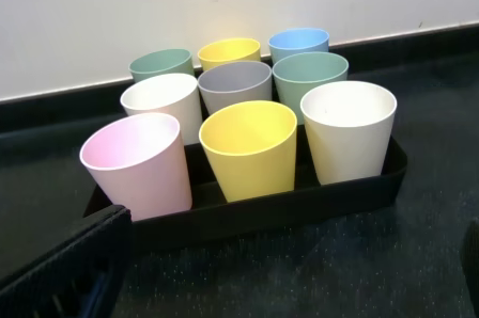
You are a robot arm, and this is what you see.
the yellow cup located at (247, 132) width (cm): 7
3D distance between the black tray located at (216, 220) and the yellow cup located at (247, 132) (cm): 8
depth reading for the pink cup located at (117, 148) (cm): 31
